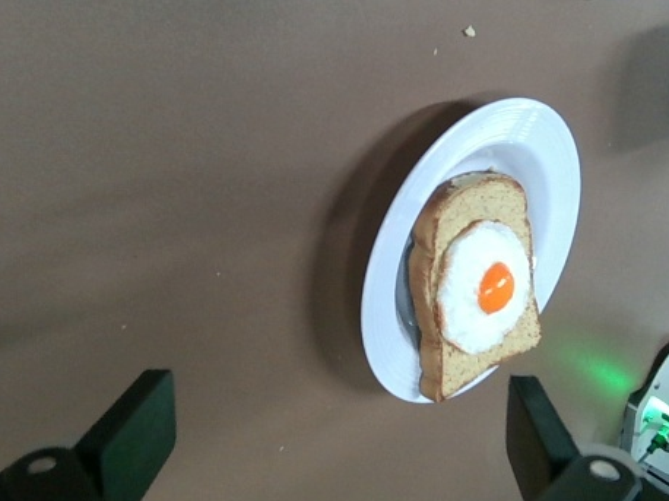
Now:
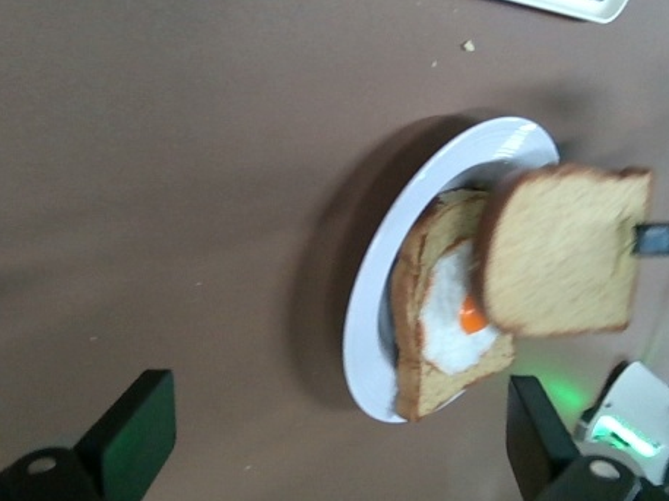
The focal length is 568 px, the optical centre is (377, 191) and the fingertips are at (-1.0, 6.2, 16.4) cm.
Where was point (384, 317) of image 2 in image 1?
[403, 300]
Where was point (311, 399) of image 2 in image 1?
[338, 382]
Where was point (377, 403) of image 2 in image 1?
[402, 384]
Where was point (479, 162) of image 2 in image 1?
[485, 145]
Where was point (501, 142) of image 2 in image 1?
[506, 123]
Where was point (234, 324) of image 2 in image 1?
[256, 313]
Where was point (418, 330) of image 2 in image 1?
[437, 312]
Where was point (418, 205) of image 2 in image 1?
[424, 190]
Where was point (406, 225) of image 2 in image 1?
[415, 210]
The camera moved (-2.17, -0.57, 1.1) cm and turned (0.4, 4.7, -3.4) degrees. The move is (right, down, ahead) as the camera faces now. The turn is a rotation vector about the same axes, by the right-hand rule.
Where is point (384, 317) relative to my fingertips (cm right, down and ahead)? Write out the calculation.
Match in image 1: (403, 300)
Lens distortion: small
Without the rotation = (403, 300) rotated by (-0.4, -4.7, 3.4) degrees = (350, 304)
Shift in x = 350 − 384 = -34 px
Pixels from centre = 350 − 377 = -27 px
Depth = (focal length × move right − pixels from centre × move ahead) / shift = (568 × (-2.17) − (-27) × 1.1) / (-34) = (-1232.56 − (-29.7)) / (-34) = -1202.86 / (-34) = 35.4 cm
Right of the camera = (x − centre x) × depth / focal length = (384 − 377) × 35.4 / 568 = 0.4 cm
Down from the camera = (y − centre y) × depth / focal length = (317 − 191) × 35.4 / 568 = 7.9 cm
Offset = (right, down, depth) − fingertips = (0.4, 7.9, 35.4) − (-1.0, 6.2, 16.4) = (1.4, 1.7, 19.0) cm
Between the fingers? no
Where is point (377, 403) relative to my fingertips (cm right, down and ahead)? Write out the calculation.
Match in image 1: (402, 384)
Lens distortion: small
Without the rotation = (402, 384) rotated by (-0.4, -4.7, 3.4) degrees = (344, 388)
Shift in x = 344 − 377 = -33 px
Pixels from centre = 344 − 377 = -33 px
Depth = (focal length × move right − pixels from centre × move ahead) / shift = (568 × (-2.17) − (-33) × 1.1) / (-33) = (-1232.56 − (-36.3)) / (-33) = -1196.26 / (-33) = 36.3 cm
Right of the camera = (x − centre x) × depth / focal length = (377 − 377) × 36.3 / 568 = 0.0 cm
Down from the camera = (y − centre y) × depth / focal length = (403 − 191) × 36.3 / 568 = 13.5 cm
Offset = (right, down, depth) − fingertips = (0.0, 13.5, 36.3) − (-1.0, 6.2, 16.4) = (1.0, 7.3, 19.9) cm
Between the fingers? no
